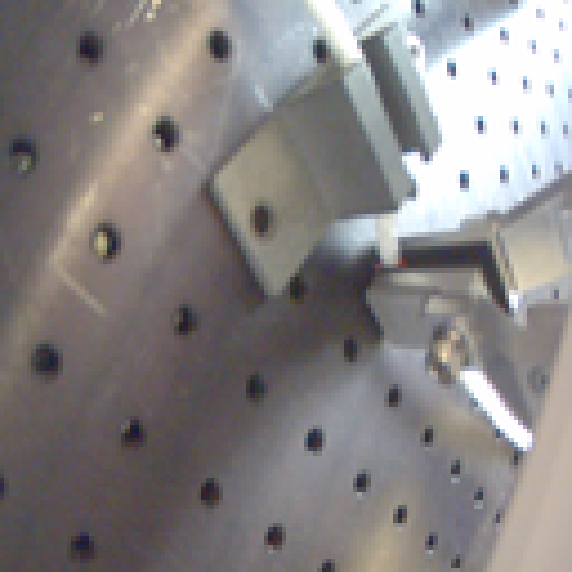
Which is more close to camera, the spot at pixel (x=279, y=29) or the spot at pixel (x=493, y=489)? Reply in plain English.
Of the spot at pixel (x=493, y=489) and the spot at pixel (x=279, y=29), the one nearer the lens is the spot at pixel (x=279, y=29).
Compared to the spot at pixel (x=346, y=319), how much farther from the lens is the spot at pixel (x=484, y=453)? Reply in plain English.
How much farther the spot at pixel (x=484, y=453) is than the spot at pixel (x=346, y=319) from the camera: 2.0 inches.
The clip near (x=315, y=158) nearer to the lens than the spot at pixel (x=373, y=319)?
Yep.
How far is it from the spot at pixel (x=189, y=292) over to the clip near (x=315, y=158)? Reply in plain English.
Between the spot at pixel (x=189, y=292) and the clip near (x=315, y=158), the distance is 1.7 inches.
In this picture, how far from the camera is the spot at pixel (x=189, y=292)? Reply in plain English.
The picture puts the spot at pixel (x=189, y=292) at a depth of 4.5 inches.
